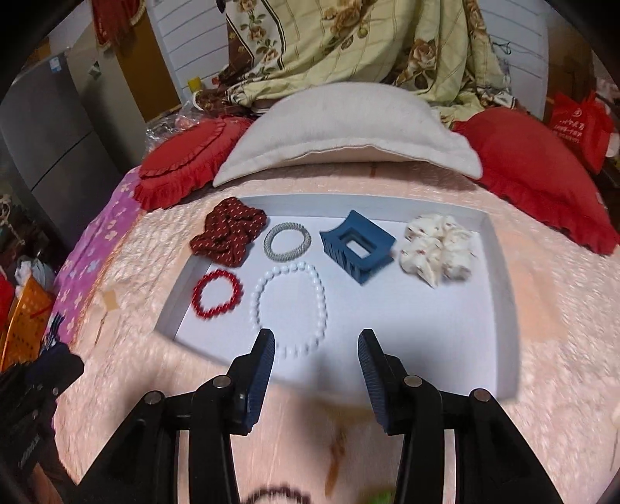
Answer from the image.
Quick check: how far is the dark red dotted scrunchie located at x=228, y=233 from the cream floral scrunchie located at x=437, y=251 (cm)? Approximately 22.3 centimeters.
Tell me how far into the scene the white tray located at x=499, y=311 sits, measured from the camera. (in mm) Approximately 173 millimeters.
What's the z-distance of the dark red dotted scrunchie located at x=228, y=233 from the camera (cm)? Approximately 26.2 centimeters.
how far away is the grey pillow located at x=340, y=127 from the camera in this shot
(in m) Approximately 0.284 meters.
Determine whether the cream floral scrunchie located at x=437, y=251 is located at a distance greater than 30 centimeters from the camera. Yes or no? No.
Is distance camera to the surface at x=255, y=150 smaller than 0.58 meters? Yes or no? Yes.
